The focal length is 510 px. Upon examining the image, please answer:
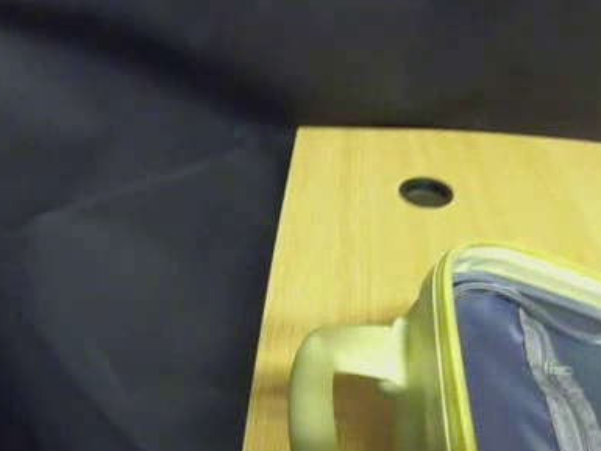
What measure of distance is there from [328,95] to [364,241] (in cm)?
22.4

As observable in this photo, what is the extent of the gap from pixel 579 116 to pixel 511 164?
0.436 ft

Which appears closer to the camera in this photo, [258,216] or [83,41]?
[83,41]

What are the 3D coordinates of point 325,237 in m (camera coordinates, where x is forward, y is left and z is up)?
(0.423, -0.021, -0.012)

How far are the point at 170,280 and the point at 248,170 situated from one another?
0.196 meters

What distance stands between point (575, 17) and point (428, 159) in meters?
0.252

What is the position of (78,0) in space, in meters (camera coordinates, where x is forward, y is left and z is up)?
(0.433, 0.230, 0.267)

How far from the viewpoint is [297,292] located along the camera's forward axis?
0.374 m

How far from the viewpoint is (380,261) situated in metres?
0.396

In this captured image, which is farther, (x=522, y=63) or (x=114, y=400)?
(x=114, y=400)

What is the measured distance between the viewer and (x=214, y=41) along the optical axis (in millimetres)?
488

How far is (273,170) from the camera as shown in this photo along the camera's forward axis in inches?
23.74

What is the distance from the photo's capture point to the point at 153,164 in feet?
1.846

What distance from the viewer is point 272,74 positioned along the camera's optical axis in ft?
1.712

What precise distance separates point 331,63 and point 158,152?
22.5cm

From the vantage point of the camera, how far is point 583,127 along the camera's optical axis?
543 millimetres

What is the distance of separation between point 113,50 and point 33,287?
342 millimetres

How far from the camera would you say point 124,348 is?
2.206 feet

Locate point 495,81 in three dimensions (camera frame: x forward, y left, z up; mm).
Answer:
(517, -217, 190)

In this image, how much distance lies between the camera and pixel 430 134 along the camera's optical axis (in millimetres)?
573
